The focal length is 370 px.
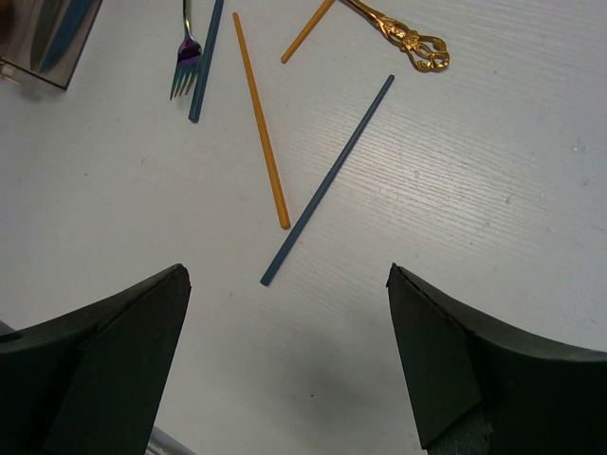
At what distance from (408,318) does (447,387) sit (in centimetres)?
3.3

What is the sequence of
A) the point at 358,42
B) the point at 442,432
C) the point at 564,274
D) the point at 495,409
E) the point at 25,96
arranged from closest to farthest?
the point at 495,409 < the point at 442,432 < the point at 564,274 < the point at 358,42 < the point at 25,96

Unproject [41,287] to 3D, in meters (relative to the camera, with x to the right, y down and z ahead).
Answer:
(-0.253, 0.052, 0.353)

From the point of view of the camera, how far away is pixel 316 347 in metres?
0.284

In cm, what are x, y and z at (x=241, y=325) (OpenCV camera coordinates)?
(-5.0, 7.5, 30.0)

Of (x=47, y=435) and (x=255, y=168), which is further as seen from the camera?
(x=255, y=168)

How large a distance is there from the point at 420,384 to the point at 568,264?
0.197m

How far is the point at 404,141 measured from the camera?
0.901ft

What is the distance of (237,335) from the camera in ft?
0.985

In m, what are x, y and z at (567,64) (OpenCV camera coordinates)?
(0.180, -0.115, 0.250)

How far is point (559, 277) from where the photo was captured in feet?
0.803

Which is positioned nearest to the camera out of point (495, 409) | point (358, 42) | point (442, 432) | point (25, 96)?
point (495, 409)

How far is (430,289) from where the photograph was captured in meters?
0.116

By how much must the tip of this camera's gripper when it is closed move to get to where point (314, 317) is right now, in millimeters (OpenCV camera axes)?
(14, 48, 136)

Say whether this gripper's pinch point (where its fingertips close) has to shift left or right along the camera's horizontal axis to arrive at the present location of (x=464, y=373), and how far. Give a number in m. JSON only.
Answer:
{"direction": "right", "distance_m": 0.041}

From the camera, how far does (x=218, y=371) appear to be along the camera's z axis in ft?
0.994

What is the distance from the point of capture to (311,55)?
0.296 metres

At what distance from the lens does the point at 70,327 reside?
0.083m

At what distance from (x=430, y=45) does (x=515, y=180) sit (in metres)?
0.118

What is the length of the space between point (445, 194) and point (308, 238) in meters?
0.105

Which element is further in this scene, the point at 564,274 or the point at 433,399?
the point at 564,274

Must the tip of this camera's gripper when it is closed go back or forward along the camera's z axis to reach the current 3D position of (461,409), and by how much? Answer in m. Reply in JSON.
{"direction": "back", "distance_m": 0.068}

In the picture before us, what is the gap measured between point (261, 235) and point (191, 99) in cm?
13.7

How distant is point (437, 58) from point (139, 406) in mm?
283

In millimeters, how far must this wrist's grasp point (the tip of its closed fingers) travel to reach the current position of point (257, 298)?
155

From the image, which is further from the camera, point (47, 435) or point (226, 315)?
point (226, 315)

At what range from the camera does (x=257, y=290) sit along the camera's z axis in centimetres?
29.8
